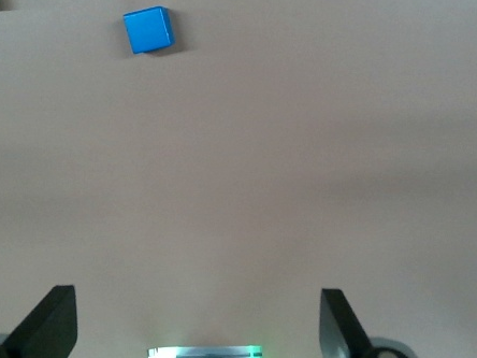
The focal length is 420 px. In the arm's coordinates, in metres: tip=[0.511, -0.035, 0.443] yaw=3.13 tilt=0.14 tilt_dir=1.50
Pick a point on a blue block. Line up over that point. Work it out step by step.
Blue block: pixel (149, 31)
Where the gripper would land: (222, 109)
Error right in the picture ≈ -0.088 m
Error up in the picture ≈ 0.107 m
Picture right, in the arm's axes = (cos(yaw), sin(yaw)) = (cos(3.13), sin(3.13)) = (-1.000, 0.012)
Picture up, in the arm's axes = (-sin(yaw), cos(yaw)) = (-0.012, -1.000)
Move = error right * picture right + error up * picture up = -0.088 * (-1.000, 0.012) + 0.107 * (-0.012, -1.000) = (0.087, -0.108) m
New position = tip + move = (0.511, -0.035) + (0.087, -0.108) = (0.598, -0.143) m
Distance to move = sqrt(0.087^2 + (-0.108)^2) = 0.139 m
Lined up before moving (within 0.02 m)? 0.139 >= 0.02, so no
